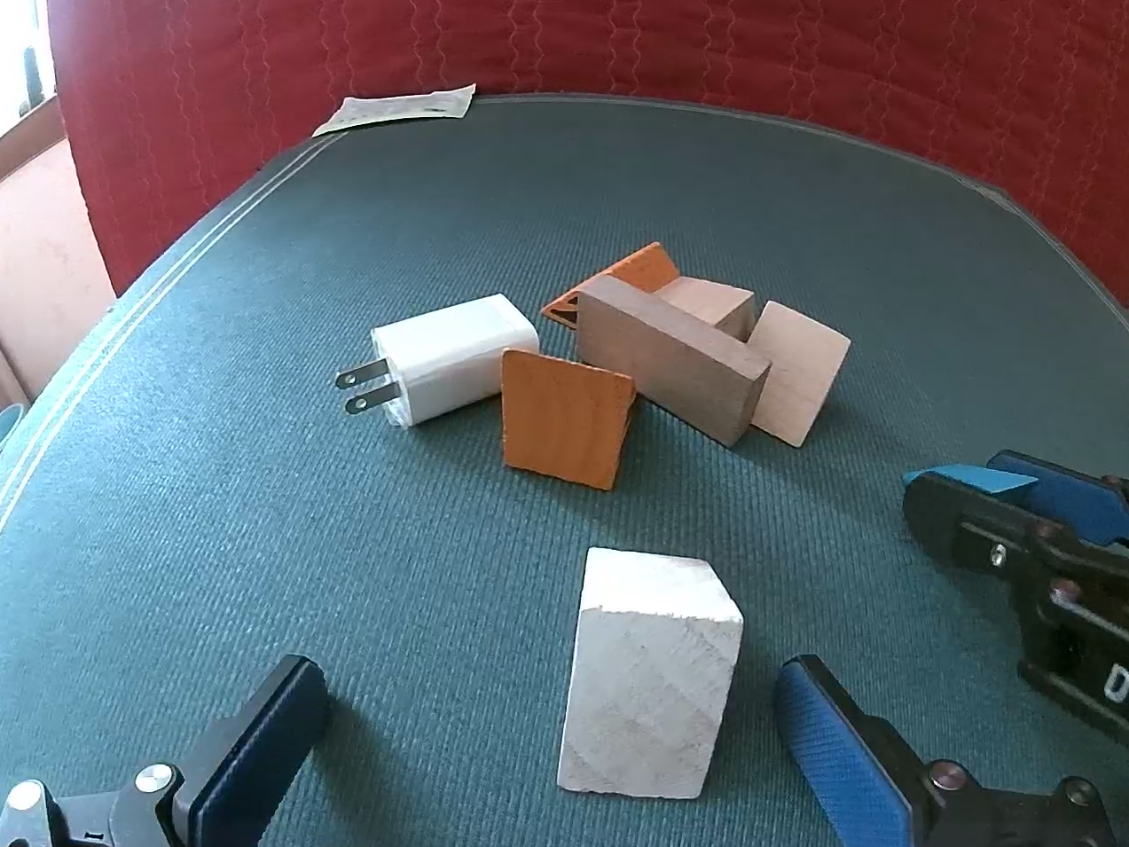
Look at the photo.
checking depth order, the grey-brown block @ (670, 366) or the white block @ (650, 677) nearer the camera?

the white block

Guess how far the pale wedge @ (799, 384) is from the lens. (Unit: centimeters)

15.2 cm

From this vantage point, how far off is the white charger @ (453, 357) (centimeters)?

14.5 cm

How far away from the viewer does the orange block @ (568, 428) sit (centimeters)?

13.3 cm

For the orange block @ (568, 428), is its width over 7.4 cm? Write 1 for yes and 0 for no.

0

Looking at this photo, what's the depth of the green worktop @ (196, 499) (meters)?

0.145 m

